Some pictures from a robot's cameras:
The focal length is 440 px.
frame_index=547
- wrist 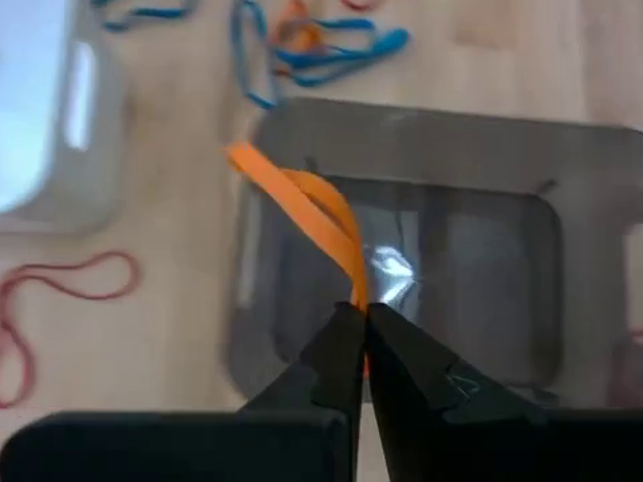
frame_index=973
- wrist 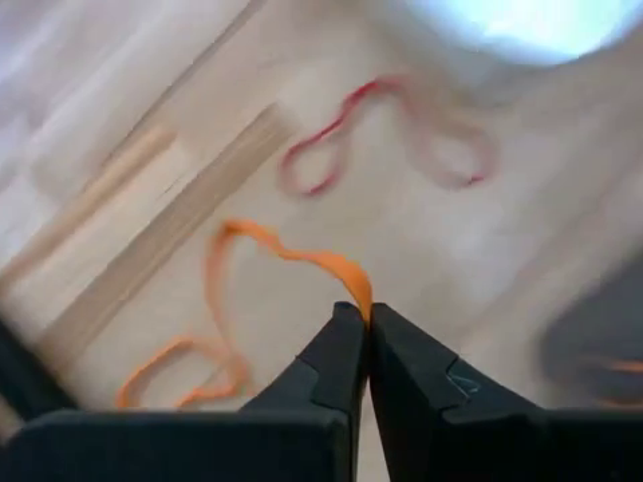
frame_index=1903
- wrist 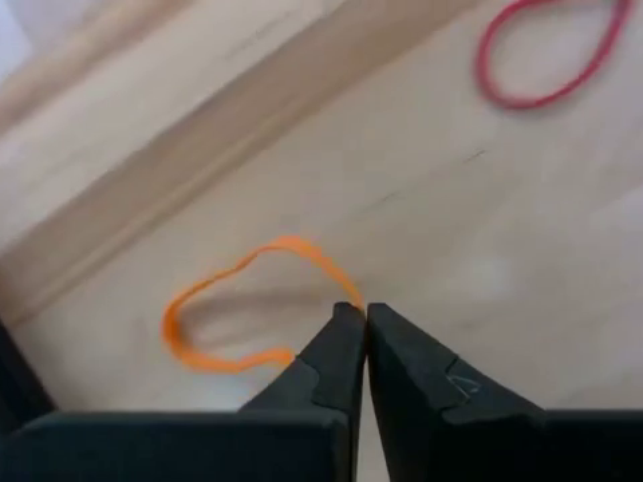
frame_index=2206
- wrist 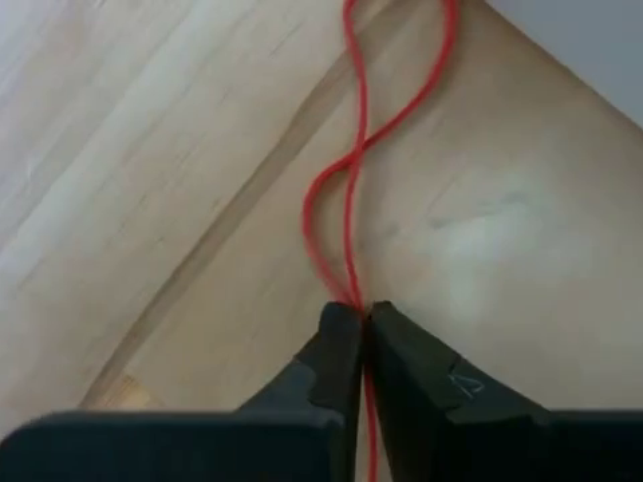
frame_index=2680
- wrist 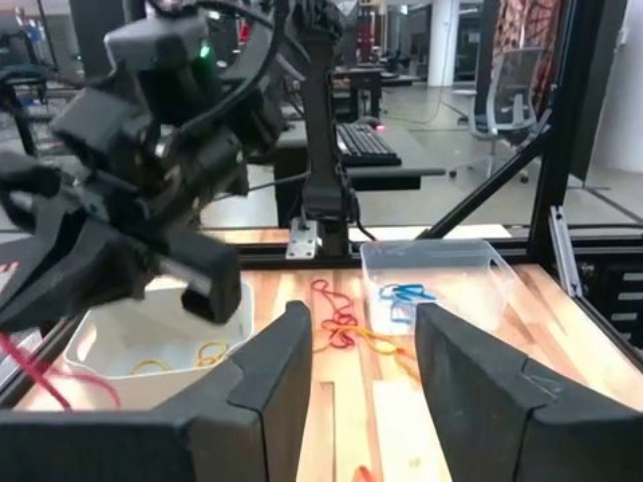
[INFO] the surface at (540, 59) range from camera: 3.61 m.
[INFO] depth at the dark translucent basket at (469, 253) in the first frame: 0.27 m.
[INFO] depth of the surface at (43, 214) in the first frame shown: 0.22 m.
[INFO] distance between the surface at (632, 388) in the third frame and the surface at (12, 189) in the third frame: 0.21 m.
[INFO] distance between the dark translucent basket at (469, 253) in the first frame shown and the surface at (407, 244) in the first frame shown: 0.04 m.
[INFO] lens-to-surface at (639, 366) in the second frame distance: 0.23 m.
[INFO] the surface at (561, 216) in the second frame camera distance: 0.23 m.
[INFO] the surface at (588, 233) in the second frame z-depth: 0.23 m.
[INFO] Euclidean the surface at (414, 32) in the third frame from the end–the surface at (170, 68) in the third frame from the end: 0.07 m.
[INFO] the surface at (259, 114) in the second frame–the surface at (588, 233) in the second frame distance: 0.19 m.
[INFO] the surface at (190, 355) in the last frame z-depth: 0.55 m.
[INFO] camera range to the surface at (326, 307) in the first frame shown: 0.26 m.
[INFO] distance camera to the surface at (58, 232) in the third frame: 0.15 m.
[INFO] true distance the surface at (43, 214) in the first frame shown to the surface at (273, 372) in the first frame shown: 0.15 m.
